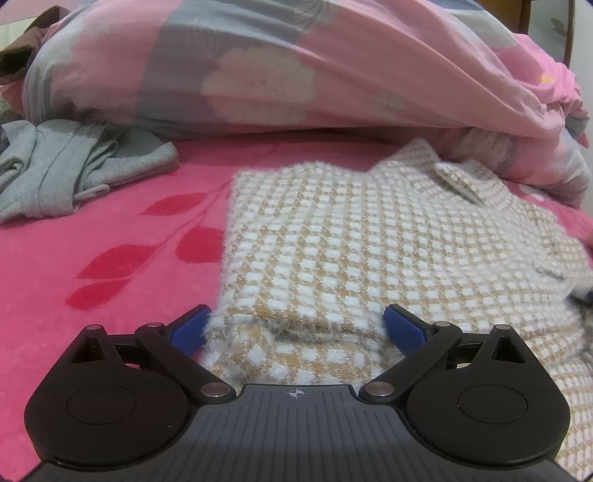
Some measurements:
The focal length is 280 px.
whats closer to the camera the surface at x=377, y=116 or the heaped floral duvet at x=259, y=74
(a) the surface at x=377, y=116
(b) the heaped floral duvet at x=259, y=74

(b) the heaped floral duvet at x=259, y=74

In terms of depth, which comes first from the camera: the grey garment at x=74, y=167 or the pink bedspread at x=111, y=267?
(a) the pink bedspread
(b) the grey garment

(a) the pink bedspread

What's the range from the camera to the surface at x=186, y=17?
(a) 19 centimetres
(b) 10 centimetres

(a) 19 centimetres

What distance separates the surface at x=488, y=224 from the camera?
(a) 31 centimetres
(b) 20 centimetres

(b) 20 centimetres

